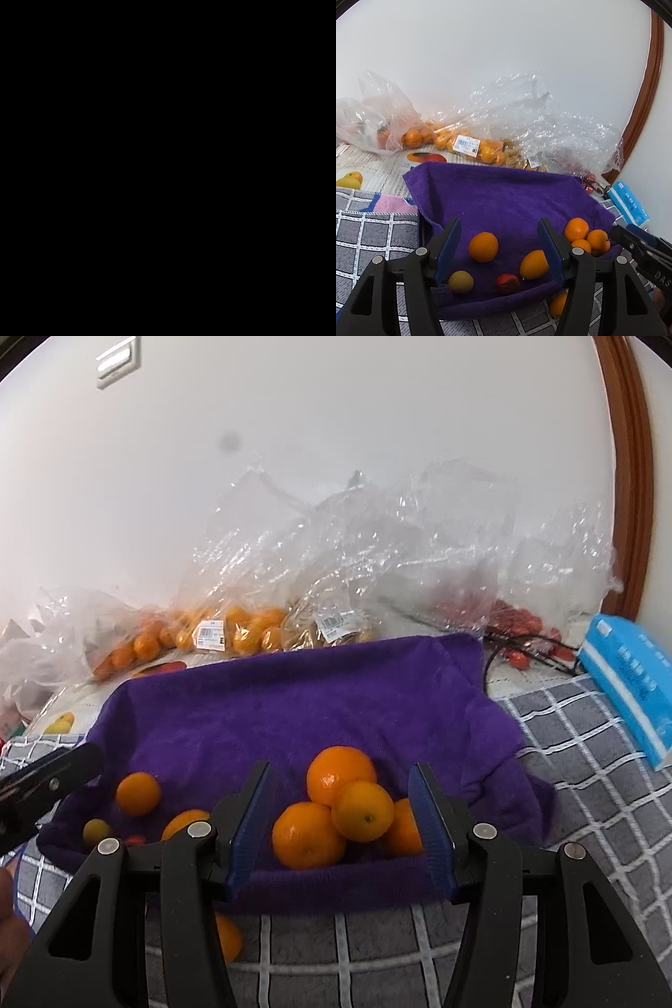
1. Looking at this photo, what's the depth of the blue tissue pack at pixel (627, 204)? I need it in centimetres. Roughly is fine.
34 centimeters
2. Between the spot at pixel (460, 87) and the greenish-yellow fruit at pixel (460, 282), which is nearer the lens?
the greenish-yellow fruit at pixel (460, 282)
3. The spot at pixel (570, 255) is how far from the camera? I need it in centimetres. Roughly is fine.
7 centimeters
